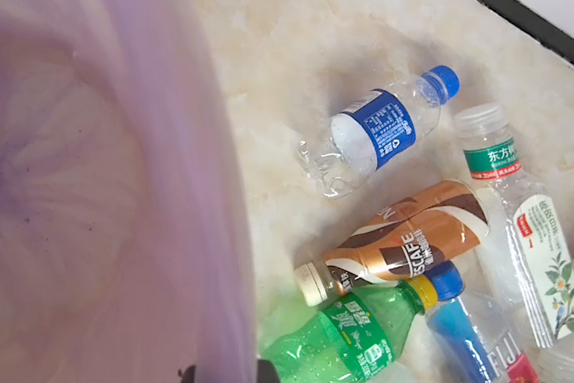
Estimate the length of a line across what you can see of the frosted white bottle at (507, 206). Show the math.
Physical span ≈ 20.5 cm
Opposite edges: (473, 107), (554, 342)
Apparent span = √((554 - 473)² + (342 - 107)²) = 249 px
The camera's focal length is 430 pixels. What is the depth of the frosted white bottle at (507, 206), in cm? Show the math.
Depth = focal length · physical span / apparent span = 430 · 20.5 / 249 = 35.4 cm
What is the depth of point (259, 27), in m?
0.385
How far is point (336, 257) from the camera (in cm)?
36.4
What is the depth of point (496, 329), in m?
0.368
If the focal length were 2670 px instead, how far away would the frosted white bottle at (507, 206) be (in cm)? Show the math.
Depth = focal length · physical span / apparent span = 2670 · 20.5 / 249 = 219.8 cm
